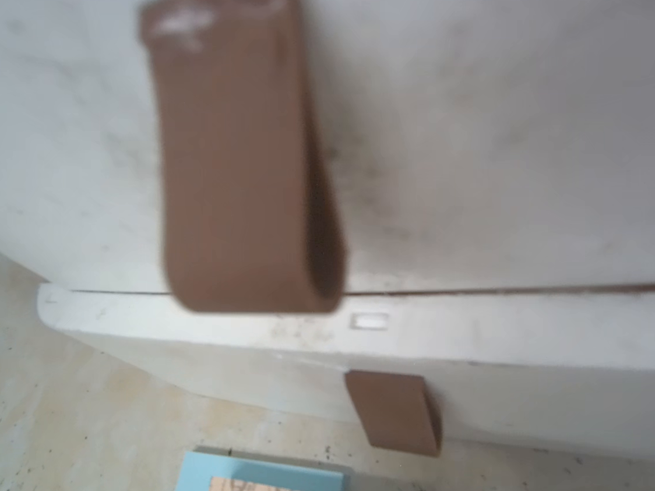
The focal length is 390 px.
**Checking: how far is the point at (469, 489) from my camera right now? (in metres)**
roughly 0.122 metres

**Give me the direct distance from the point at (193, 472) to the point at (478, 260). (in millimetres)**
roughly 153 millimetres

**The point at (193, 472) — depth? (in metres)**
roughly 0.162 metres

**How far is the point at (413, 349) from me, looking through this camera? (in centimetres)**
roughly 7.9 centimetres

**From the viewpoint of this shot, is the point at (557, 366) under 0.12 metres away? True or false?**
true

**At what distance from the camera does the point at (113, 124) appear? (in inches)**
roughly 2.5 inches

